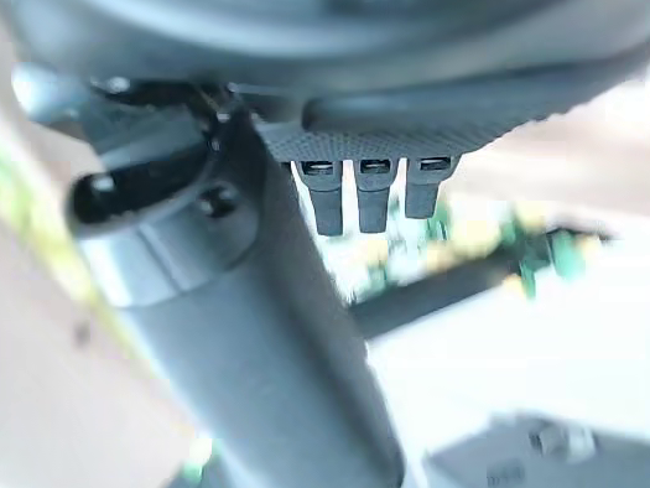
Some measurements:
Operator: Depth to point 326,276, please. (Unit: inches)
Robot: The camera is 3in from point 326,276.
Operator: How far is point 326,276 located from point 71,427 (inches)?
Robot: Roughly 4in in a straight line.
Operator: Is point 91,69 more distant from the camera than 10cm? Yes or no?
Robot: no
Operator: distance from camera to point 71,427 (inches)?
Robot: It's about 5in away.
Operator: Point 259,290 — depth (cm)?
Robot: 6cm or so.
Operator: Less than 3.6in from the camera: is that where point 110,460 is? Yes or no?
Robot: no
